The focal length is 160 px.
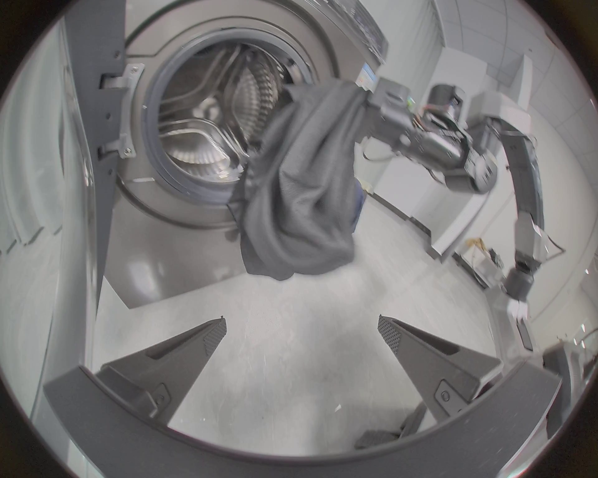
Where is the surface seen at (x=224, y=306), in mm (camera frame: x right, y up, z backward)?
(-222, -201, -434)

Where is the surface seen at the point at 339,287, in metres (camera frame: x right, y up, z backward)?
(0.175, -0.207, -0.666)

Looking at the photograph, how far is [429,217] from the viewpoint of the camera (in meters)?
2.054

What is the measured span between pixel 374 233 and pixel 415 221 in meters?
1.556

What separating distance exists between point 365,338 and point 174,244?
0.646 m

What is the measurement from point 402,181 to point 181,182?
2599 mm

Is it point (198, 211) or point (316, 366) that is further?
point (316, 366)

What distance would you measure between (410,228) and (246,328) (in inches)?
92.84

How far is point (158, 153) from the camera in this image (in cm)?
17.2

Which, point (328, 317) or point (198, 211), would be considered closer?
point (198, 211)

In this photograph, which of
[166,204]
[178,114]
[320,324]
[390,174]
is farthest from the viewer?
[390,174]

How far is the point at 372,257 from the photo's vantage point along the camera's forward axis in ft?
3.154

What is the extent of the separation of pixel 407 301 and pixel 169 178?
106.2 centimetres

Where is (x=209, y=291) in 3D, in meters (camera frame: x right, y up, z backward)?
(-0.275, -0.163, -0.446)

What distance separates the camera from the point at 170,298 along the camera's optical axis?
375 millimetres

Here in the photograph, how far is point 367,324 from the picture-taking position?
558 mm

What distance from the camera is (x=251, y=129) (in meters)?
0.511

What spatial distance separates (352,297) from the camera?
64.6 cm

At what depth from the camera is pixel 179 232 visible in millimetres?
273

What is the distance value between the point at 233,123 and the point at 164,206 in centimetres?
38.6

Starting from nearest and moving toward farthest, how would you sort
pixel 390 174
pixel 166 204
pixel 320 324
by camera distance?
1. pixel 166 204
2. pixel 320 324
3. pixel 390 174

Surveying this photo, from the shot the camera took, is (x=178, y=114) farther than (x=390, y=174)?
No

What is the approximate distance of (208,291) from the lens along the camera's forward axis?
44.5 centimetres
